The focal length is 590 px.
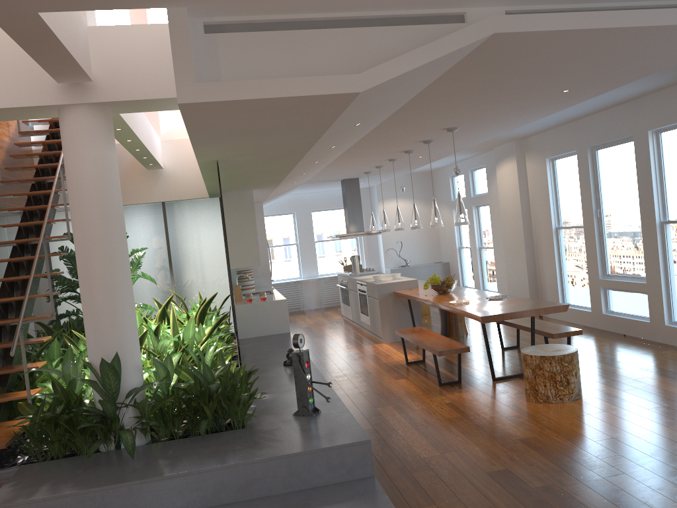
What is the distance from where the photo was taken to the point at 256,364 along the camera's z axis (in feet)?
19.3

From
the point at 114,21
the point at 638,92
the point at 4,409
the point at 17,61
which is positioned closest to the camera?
the point at 17,61

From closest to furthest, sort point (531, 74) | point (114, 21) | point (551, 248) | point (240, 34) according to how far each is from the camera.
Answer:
point (240, 34) → point (531, 74) → point (551, 248) → point (114, 21)

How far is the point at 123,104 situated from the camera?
12.6ft

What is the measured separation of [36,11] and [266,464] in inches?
100

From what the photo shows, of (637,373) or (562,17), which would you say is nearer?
(562,17)

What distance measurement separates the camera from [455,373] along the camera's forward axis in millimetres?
6146

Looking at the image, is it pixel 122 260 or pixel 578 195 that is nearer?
pixel 122 260

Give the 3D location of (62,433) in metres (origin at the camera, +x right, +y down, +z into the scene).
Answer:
(-1.72, 1.12, 3.65)

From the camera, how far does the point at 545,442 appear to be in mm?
4047

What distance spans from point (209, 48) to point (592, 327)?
21.6 ft

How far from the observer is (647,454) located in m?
3.68

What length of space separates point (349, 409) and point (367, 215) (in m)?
8.04

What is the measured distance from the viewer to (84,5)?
258 cm

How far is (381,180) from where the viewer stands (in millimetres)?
11380

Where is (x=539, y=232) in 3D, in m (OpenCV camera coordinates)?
(3.01, -0.32, 8.76)

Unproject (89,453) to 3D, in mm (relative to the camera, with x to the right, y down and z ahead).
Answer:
(-1482, 1187, 3490)

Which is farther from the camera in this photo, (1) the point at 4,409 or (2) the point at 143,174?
(2) the point at 143,174

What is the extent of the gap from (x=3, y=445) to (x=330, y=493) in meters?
2.03

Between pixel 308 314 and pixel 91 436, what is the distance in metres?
8.38

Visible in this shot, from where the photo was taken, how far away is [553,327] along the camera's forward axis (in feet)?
19.8

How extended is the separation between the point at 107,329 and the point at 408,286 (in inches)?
201

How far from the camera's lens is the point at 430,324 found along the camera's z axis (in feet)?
30.5
